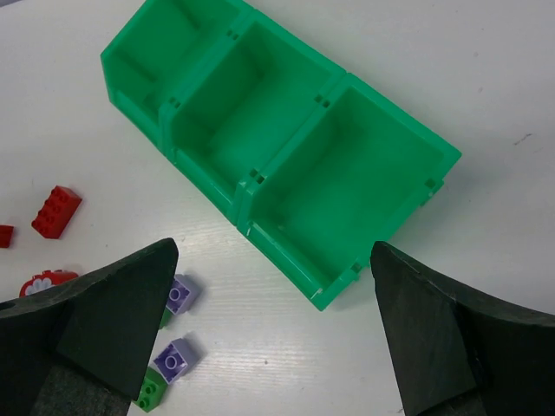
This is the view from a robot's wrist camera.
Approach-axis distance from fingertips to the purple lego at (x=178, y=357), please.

2.6 cm

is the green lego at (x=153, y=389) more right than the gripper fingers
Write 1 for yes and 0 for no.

0

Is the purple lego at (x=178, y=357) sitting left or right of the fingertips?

Left

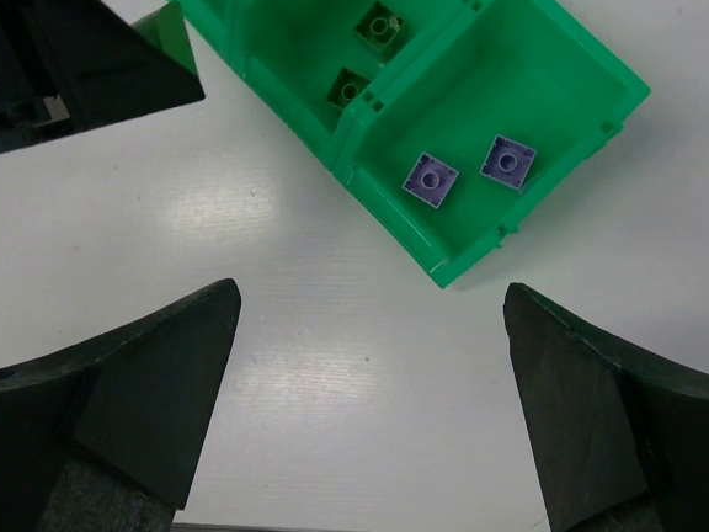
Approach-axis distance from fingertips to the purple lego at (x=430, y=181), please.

18.2 cm

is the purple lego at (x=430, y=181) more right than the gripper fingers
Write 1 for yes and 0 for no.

1

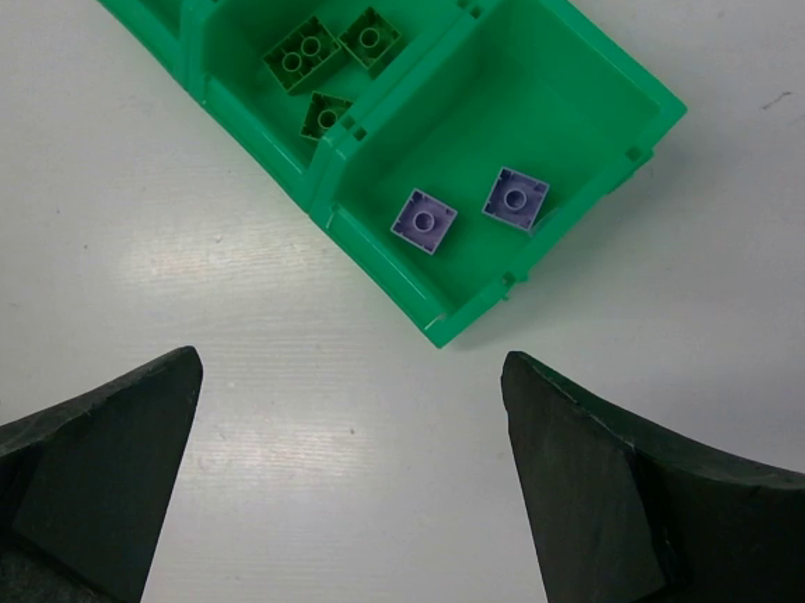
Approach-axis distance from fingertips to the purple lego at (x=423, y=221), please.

18.1 cm

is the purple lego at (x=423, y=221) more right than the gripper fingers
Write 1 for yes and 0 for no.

1

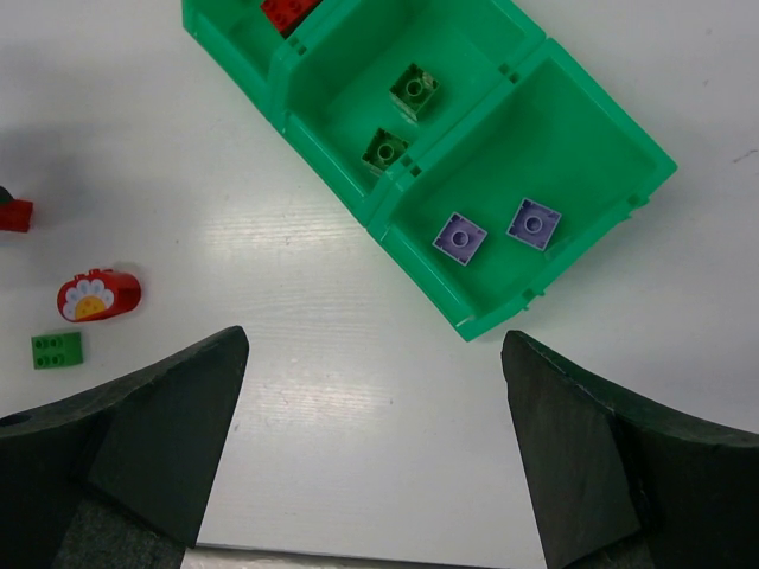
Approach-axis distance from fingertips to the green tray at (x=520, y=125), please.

25.1 cm

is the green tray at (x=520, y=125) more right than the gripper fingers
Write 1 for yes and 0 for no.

1

